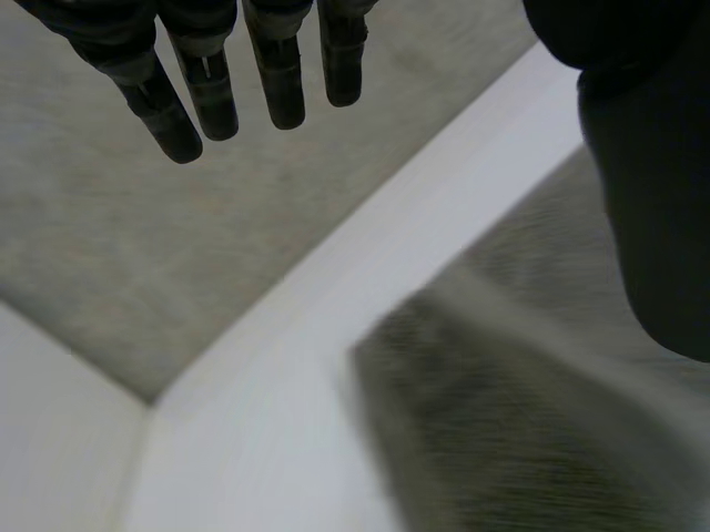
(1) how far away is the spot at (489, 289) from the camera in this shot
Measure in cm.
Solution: 28.6 centimetres
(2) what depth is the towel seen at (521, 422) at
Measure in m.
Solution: 0.201 metres
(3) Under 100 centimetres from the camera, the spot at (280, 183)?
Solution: yes
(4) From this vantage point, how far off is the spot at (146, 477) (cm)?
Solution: 44.4 centimetres
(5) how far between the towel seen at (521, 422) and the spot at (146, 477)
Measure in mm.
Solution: 406 millimetres
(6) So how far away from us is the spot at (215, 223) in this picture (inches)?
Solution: 22.9 inches
